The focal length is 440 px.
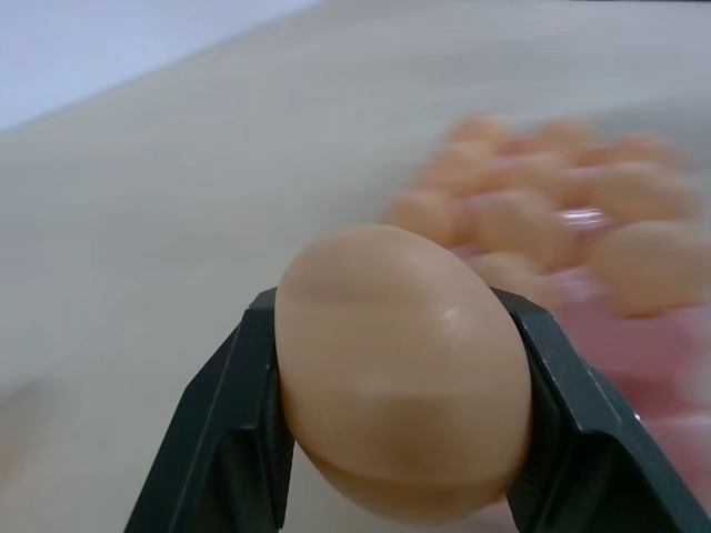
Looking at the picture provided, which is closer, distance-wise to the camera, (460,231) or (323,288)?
(323,288)

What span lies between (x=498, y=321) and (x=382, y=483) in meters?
0.029

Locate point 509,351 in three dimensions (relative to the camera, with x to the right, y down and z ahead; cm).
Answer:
(2.3, 1.2, 6.5)

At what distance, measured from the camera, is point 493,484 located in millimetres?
61

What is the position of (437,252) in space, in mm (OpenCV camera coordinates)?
(14, -3, 76)

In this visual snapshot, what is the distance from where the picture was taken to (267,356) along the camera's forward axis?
6.6cm

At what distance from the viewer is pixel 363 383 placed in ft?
0.199

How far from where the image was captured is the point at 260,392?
61 millimetres

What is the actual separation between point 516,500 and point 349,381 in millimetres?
34

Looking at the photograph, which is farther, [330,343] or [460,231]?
[460,231]

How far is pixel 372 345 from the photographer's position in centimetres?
6.3

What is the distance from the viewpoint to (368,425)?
0.060 meters

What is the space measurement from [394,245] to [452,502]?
3.9 cm

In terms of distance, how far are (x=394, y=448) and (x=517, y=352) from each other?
0.076ft

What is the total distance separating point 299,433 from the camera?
0.065 meters

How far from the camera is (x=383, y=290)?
0.067 m

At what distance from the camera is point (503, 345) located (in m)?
0.065

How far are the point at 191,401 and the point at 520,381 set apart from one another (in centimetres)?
4.7

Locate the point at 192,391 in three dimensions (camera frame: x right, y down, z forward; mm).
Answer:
(-23, 18, 63)
